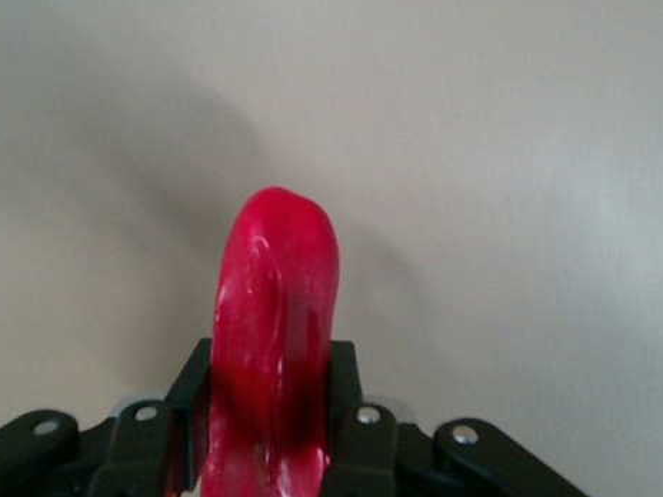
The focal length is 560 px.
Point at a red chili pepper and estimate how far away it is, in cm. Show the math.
Location: (267, 460)
Endpoints: (211, 353), (328, 359)
Apparent size = sqrt((328 - 211)**2 + (359 - 353)**2) = 117 px
True size ~ 2.9 cm
Depth = focal length * true size / apparent size = 560 * 2.9 / 117 = 13.9 cm
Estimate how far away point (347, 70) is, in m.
0.206
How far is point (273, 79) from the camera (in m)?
0.209
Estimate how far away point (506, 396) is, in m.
0.226
